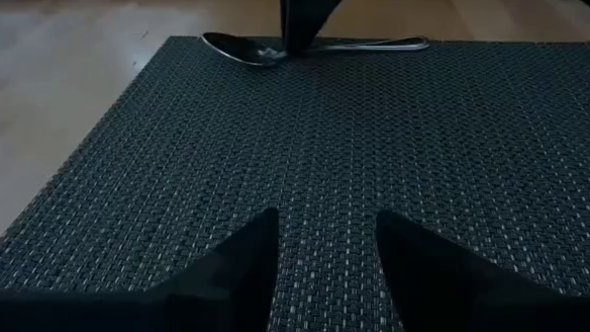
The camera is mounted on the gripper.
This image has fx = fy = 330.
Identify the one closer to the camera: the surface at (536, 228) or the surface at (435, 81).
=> The surface at (536, 228) is closer.
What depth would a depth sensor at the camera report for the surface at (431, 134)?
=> Maybe 20.1 centimeters.
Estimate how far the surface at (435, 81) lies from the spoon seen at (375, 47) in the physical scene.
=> They're about 6.2 centimeters apart.
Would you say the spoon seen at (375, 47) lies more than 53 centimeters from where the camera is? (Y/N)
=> N.
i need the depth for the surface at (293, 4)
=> It's 21.2 centimeters away.
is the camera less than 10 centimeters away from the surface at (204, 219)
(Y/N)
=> N.
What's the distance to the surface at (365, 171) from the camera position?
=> The camera is 18.4 centimeters from the surface at (365, 171).
